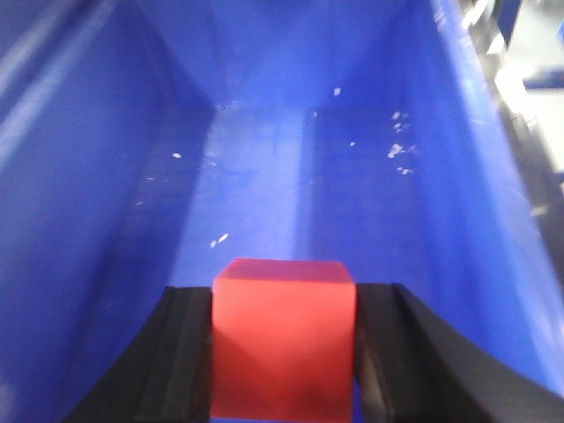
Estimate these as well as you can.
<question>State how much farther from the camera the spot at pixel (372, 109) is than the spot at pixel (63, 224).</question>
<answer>21 centimetres.</answer>
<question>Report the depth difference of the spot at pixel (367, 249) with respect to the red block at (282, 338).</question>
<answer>33 centimetres.</answer>
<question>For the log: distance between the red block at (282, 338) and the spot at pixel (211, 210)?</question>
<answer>39 centimetres.</answer>
